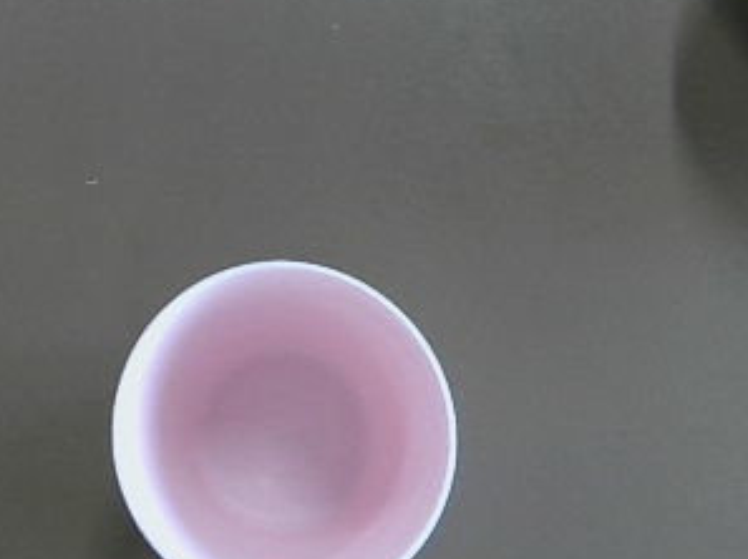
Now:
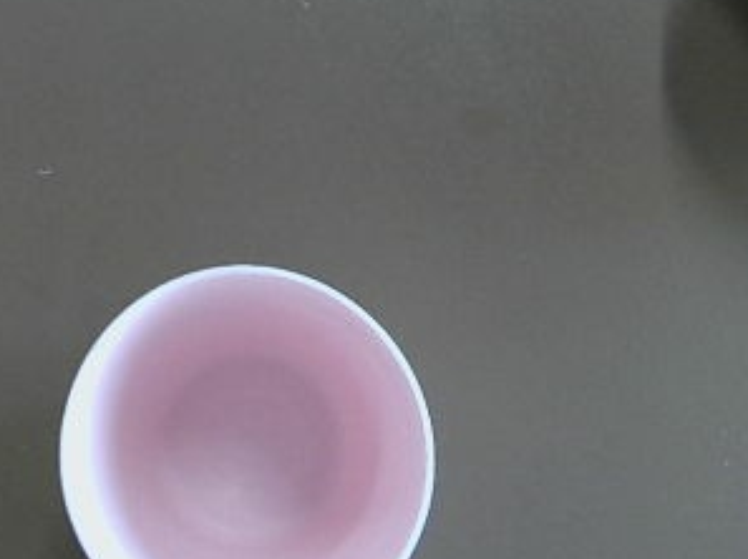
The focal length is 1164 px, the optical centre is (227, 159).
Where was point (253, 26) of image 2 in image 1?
[286, 47]
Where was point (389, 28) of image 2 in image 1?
[414, 49]
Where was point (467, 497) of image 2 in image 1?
[488, 489]
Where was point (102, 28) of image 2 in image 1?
[145, 49]
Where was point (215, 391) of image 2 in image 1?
[251, 387]
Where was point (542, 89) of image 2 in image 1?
[559, 106]
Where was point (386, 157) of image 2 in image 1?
[411, 169]
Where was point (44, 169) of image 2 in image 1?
[91, 180]
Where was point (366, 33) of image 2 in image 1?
[392, 54]
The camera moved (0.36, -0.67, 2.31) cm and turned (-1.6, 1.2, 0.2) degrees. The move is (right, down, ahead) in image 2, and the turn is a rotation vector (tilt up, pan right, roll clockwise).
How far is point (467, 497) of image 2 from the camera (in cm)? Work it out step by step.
Same point in image 1: (488, 489)
Lens distortion: small
Corrected for the turn = (488, 489) rotated by (1.6, -1.2, -0.2) degrees = (462, 452)
Disparity in y = 452 - 497 = -45 px
Pixels from centre = 452 - 159 = 293 px
Depth = (focal length * move down - pixels from centre * move ahead) / disparity = (1164 * (-0.67) - 293 * 2.31) / (-45) = (-779.88 - 676.83) / (-45) = -1456.71 / (-45) = 32.4 cm
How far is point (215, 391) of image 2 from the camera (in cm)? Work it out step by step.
Same point in image 1: (251, 387)
Lens distortion: small
Corrected for the turn = (251, 387) rotated by (1.6, -1.2, -0.2) degrees = (227, 353)
Disparity in y = 353 - 391 = -38 px
Pixels from centre = 353 - 159 = 194 px
Depth = (focal length * move down - pixels from centre * move ahead) / disparity = (1164 * (-0.67) - 194 * 2.31) / (-38) = (-779.88 - 448.14) / (-38) = -1228.02 / (-38) = 32.3 cm
